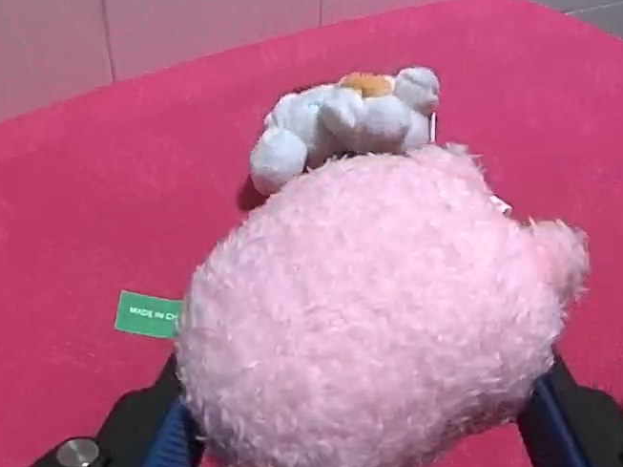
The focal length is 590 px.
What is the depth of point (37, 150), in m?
0.337
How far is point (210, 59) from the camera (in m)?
0.452
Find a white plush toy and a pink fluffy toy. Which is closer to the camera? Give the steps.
White plush toy: at (361, 111), depth ≈ 29.9 cm
Pink fluffy toy: at (377, 317), depth ≈ 8.9 cm
Comparison: 8.9 < 29.9
Closer: pink fluffy toy
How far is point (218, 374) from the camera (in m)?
0.090
